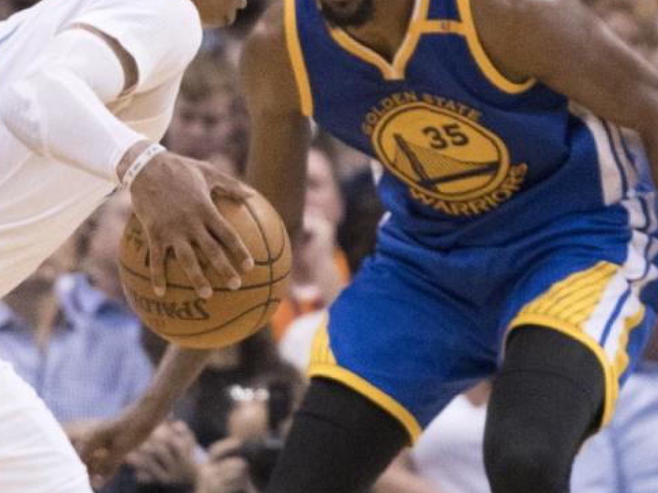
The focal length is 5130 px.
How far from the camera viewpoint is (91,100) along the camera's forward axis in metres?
9.17

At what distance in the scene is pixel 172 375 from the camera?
1160 cm

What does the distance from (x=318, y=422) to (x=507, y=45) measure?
95 centimetres

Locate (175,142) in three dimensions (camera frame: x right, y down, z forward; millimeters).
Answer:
(-545, -369, 18137)

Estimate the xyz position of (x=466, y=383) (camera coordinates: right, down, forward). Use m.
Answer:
(0.31, 0.31, 11.46)

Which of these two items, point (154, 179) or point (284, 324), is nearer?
point (154, 179)

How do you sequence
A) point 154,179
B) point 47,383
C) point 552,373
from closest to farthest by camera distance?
1. point 154,179
2. point 552,373
3. point 47,383

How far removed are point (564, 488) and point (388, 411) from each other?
791 mm

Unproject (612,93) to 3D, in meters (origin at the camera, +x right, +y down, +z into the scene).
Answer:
(0.59, -0.32, 10.71)

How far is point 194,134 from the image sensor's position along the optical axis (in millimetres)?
17888

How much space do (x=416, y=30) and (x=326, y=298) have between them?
592cm

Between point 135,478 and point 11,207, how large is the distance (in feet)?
16.9

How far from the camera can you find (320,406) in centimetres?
1117

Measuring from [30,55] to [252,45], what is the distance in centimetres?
180

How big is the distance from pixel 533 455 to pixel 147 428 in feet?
5.09

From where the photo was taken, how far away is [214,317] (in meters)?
9.72

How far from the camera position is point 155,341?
15.8m

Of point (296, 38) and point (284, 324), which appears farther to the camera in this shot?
point (284, 324)

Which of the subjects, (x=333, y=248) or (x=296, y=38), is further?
(x=333, y=248)

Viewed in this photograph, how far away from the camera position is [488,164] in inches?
438

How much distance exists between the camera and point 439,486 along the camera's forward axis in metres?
15.8

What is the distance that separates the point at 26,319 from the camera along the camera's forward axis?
16.2m

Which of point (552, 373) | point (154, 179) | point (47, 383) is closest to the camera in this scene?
point (154, 179)
